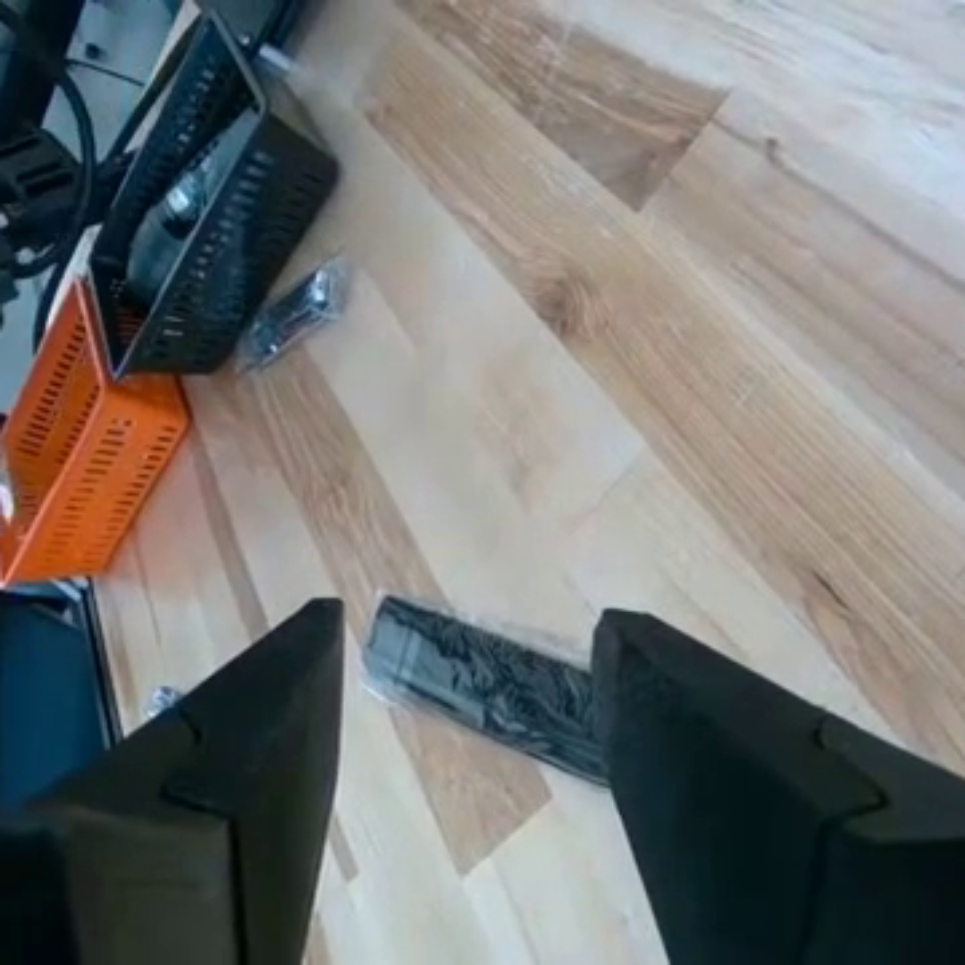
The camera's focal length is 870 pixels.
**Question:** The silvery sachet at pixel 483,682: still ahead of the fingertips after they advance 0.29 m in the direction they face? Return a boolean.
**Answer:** false

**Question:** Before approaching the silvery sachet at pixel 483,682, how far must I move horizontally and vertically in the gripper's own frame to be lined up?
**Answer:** right by 1.8 cm, then down by 9.8 cm

